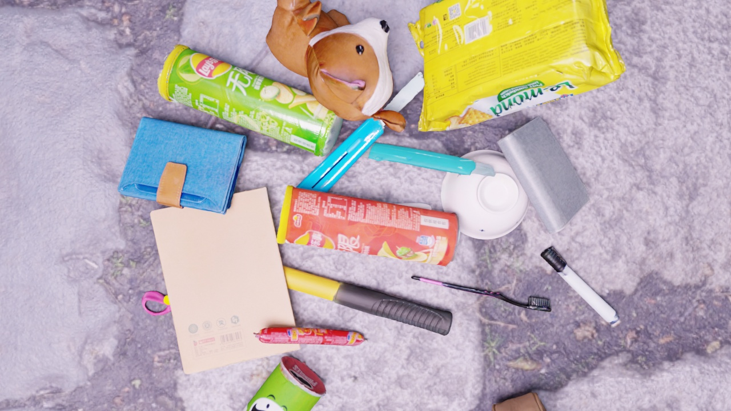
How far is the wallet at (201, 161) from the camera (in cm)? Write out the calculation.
Edge pixels: (129, 155), (237, 176)
Real size ≈ 13.4 cm
Apparent size = √((237 − 129)² + (176 − 155)²) = 110 px
Focal length ≈ 520 px
Distance from the camera = focal length × real size ÷ apparent size = 520 × 13.4 ÷ 110 = 63.3 cm
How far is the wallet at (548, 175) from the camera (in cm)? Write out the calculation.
Edge pixels: (519, 128), (571, 219)
Real size ≈ 13.2 cm
Apparent size = √((571 − 519)² + (219 − 128)²) = 105 px
Distance from the camera = focal length × real size ÷ apparent size = 520 × 13.2 ÷ 105 = 65.4 cm
